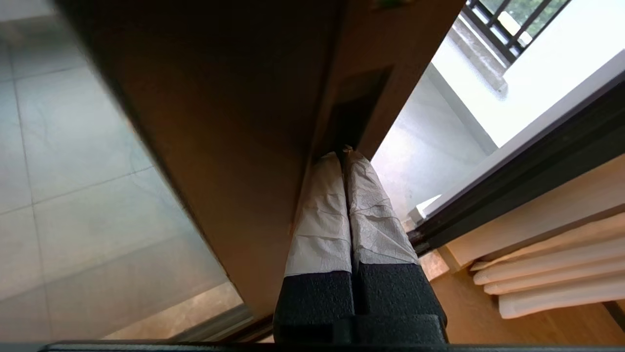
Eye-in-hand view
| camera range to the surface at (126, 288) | 1040 mm |
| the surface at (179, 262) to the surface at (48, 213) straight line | 491 mm |
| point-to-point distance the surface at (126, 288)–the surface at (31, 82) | 976 mm |
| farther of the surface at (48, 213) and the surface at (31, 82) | The surface at (31, 82) |
